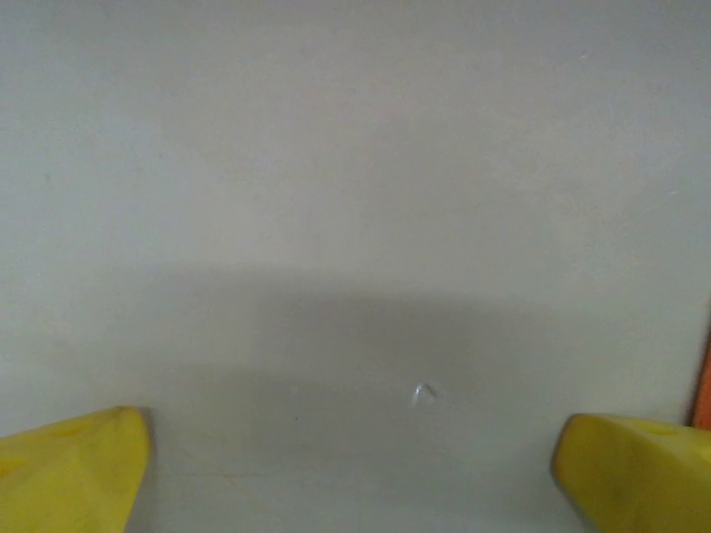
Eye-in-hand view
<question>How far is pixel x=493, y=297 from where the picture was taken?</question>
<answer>8.1 cm</answer>
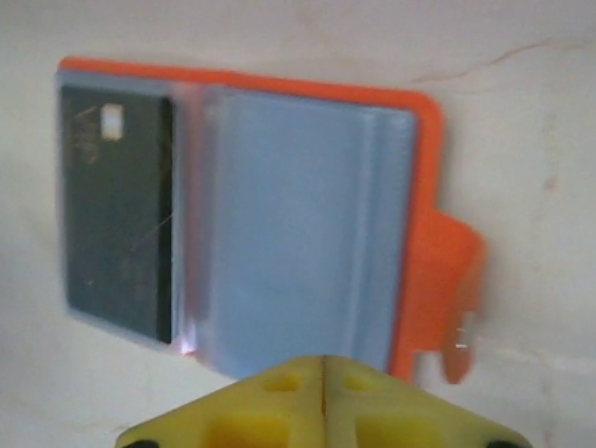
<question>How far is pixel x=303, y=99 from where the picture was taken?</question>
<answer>15.5 cm</answer>
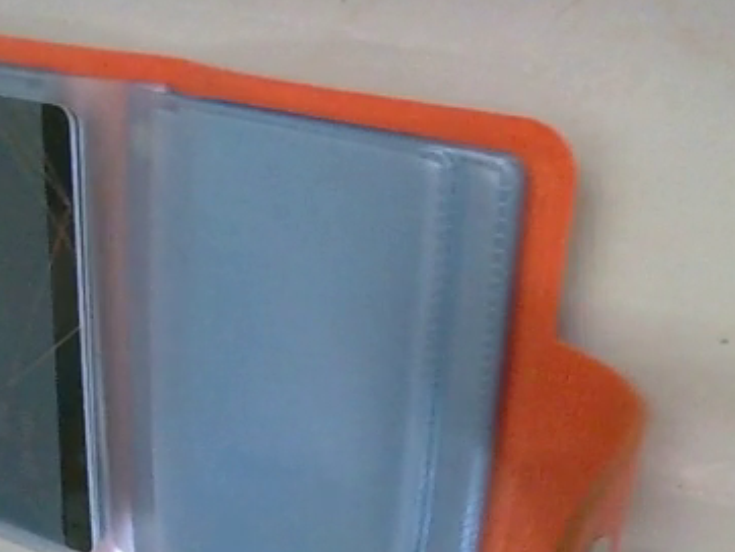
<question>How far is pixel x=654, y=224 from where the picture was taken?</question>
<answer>10.9 cm</answer>
